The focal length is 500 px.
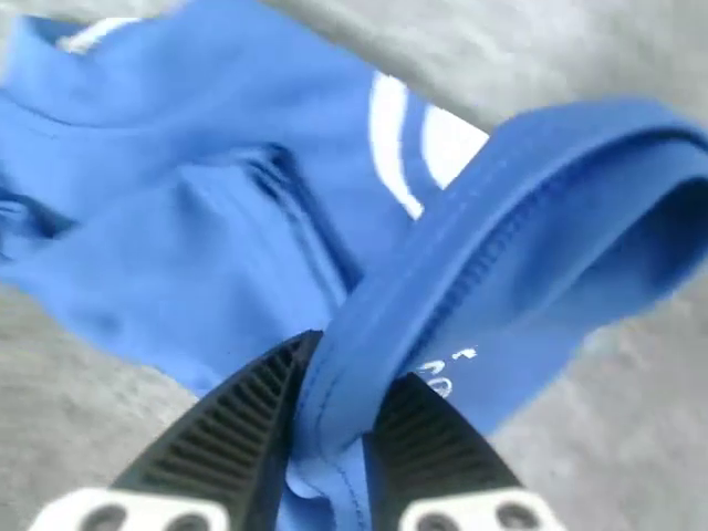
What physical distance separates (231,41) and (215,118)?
2.2 cm

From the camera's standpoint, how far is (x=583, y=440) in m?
0.195

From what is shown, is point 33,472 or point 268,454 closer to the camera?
point 268,454

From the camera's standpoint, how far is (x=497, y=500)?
0.076 meters

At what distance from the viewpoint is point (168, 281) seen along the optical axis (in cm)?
16.0

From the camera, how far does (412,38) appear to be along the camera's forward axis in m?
0.153

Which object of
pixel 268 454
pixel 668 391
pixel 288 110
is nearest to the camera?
pixel 268 454

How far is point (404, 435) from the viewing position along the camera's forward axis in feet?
0.314

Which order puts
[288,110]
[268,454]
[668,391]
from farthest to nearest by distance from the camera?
[668,391] → [288,110] → [268,454]

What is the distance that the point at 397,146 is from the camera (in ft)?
0.497

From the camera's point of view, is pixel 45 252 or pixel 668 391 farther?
pixel 668 391

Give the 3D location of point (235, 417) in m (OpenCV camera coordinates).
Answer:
(-0.025, 0.029, 0.097)

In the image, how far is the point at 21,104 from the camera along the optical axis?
0.493 ft

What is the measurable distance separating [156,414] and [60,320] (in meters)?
0.051

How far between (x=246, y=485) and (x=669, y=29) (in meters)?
0.169

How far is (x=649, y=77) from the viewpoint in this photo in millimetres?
154

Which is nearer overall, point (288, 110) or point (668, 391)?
point (288, 110)

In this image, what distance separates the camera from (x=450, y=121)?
0.156 metres

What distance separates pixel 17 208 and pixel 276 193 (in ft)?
0.272

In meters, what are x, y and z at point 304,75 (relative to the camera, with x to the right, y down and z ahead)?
(-0.017, -0.056, 0.147)

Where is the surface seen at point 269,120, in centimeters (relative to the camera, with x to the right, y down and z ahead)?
(-2.9, -4.4, 15.1)

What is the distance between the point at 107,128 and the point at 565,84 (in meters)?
0.140
